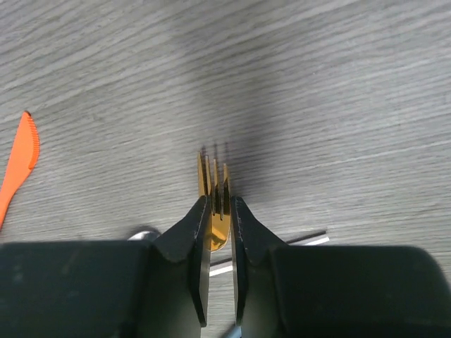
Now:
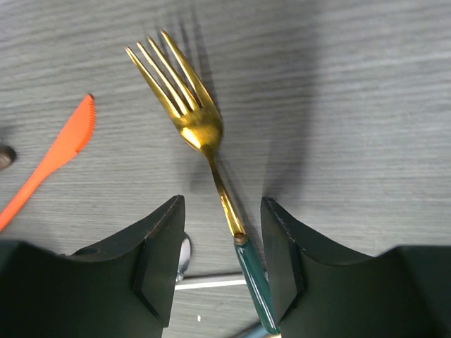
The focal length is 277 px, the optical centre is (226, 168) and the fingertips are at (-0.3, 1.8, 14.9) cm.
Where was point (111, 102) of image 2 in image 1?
[47, 115]
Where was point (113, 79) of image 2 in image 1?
[42, 93]
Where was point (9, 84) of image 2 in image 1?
out of view
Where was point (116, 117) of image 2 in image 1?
[55, 129]
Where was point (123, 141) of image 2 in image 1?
[68, 151]
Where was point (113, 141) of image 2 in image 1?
[59, 153]
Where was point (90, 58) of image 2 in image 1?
[17, 76]
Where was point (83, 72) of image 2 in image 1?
[14, 91]
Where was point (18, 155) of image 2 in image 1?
out of view
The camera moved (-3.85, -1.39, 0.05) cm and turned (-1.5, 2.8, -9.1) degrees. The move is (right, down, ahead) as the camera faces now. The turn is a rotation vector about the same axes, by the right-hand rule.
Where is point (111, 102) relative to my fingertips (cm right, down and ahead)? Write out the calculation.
Match in image 1: (47, 115)
Lens distortion: small
Without the rotation = (47, 115) rotated by (1.5, -2.8, 9.1) degrees = (38, 76)
Shift in x = 38 − 111 = -73 px
Pixels from centre = 38 − 226 = -188 px
Depth = (focal length × move right − pixels from centre × move ahead) / shift = (277 × (-3.85) − (-188) × 0.05) / (-73) = (-1066.45 − (-9.4)) / (-73) = -1057.05 / (-73) = 14.5 cm
Right of the camera = (x − centre x) × depth / focal length = (111 − 226) × 14.5 / 277 = -6.0 cm
Down from the camera = (y − centre y) × depth / focal length = (102 − 168) × 14.5 / 277 = -3.5 cm
Offset = (right, down, depth) − fingertips = (-6.0, -3.5, 14.5) − (-0.3, 1.8, 14.9) = (-5.7, -5.3, -0.4) cm
Between the fingers? no
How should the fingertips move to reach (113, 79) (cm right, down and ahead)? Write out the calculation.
Match in image 1: (42, 93)
Lens distortion: small
Without the rotation = (42, 93) rotated by (1.5, -2.8, 9.1) degrees = (36, 52)
Shift in x = 36 − 113 = -77 px
Pixels from centre = 36 − 226 = -190 px
Depth = (focal length × move right − pixels from centre × move ahead) / shift = (277 × (-3.85) − (-190) × 0.05) / (-77) = (-1066.45 − (-9.5)) / (-77) = -1056.95 / (-77) = 13.7 cm
Right of the camera = (x − centre x) × depth / focal length = (113 − 226) × 13.7 / 277 = -5.6 cm
Down from the camera = (y − centre y) × depth / focal length = (79 − 168) × 13.7 / 277 = -4.4 cm
Offset = (right, down, depth) − fingertips = (-5.6, -4.4, 13.7) − (-0.3, 1.8, 14.9) = (-5.3, -6.2, -1.2) cm
Between the fingers? no
